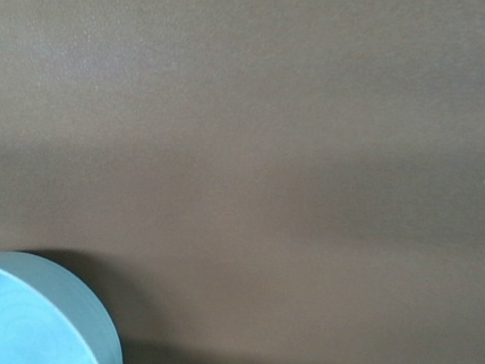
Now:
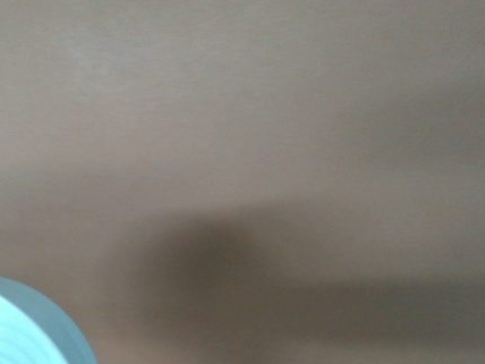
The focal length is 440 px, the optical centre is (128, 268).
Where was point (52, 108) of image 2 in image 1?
out of view
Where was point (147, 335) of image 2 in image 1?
out of view
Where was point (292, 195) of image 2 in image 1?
out of view
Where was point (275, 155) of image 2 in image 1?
out of view
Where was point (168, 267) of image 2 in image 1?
out of view
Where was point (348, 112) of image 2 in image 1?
out of view
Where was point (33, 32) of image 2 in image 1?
out of view
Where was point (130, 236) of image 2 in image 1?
out of view
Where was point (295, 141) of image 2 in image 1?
out of view
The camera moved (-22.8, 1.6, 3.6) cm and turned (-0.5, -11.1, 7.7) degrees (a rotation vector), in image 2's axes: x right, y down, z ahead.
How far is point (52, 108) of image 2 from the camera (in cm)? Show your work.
In image 1: out of view, so can't triangulate
Depth by eye: about 27.4 cm
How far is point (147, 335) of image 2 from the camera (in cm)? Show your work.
In image 1: out of view, so can't triangulate
Depth by eye: about 31.0 cm
